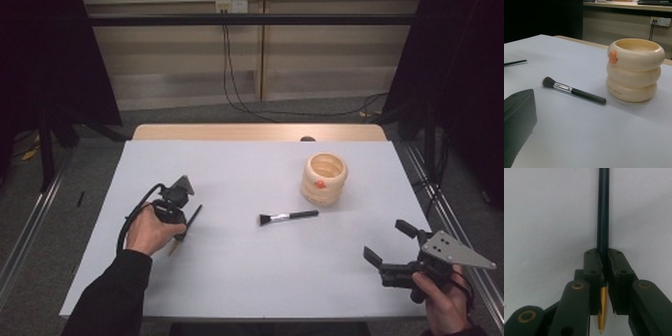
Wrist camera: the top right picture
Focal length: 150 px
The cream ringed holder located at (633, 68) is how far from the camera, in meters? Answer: 0.246 m
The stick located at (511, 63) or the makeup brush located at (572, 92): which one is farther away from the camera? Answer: The stick
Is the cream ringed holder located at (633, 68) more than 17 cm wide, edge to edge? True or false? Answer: False
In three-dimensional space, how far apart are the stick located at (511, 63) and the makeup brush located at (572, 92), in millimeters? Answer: 236 mm
